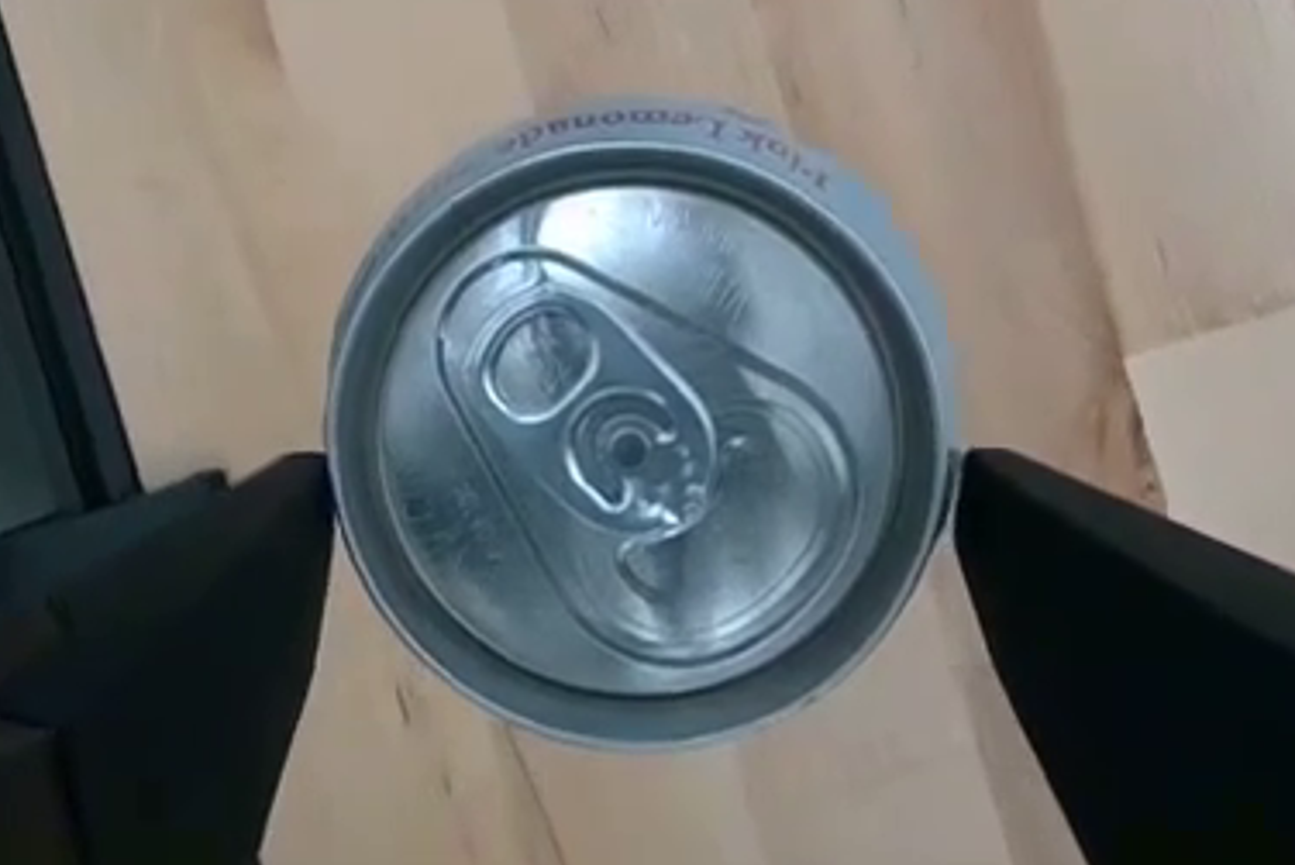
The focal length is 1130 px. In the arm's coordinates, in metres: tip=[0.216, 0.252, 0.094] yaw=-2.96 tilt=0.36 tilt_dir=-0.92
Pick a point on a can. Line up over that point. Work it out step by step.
Can: at (642, 439)
Spot straight below the gripper: (659, 492)
Offset right in the picture: about -0.001 m
Offset up in the picture: about 0.006 m
Picture right, in the arm's axes = (cos(yaw), sin(yaw)) = (cos(-2.96), sin(-2.96)) = (-0.984, -0.181)
Picture up, in the arm's axes = (-sin(yaw), cos(yaw)) = (0.181, -0.984)
Move = offset right * picture right + offset up * picture up = -0.001 * (-0.984, -0.181) + 0.006 * (0.181, -0.984) = (0.002, -0.006) m
Goal = tip + move = (0.216, 0.252) + (0.002, -0.006) = (0.218, 0.246) m
Length of the move = sqrt(0.002^2 + (-0.006)^2) = 0.006 m
Lined up to begin with (within 0.02 m)? 0.006 < 0.02, so yes
